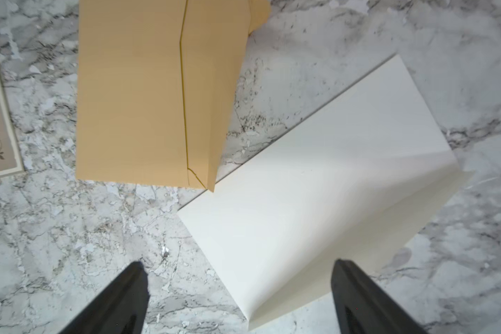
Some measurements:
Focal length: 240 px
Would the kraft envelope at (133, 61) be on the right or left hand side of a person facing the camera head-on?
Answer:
right
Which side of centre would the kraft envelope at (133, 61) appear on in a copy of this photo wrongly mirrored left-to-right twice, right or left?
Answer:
left
